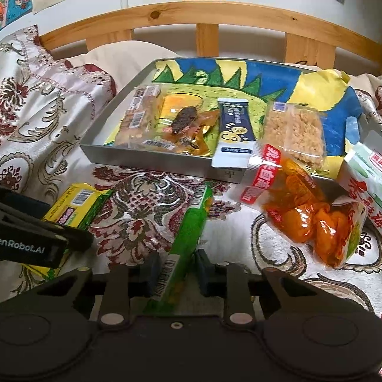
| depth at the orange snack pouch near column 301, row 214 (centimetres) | 15.7 |
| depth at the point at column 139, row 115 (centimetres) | 26.2 |
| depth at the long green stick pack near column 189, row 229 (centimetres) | 15.0 |
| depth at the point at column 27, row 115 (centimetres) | 29.2 |
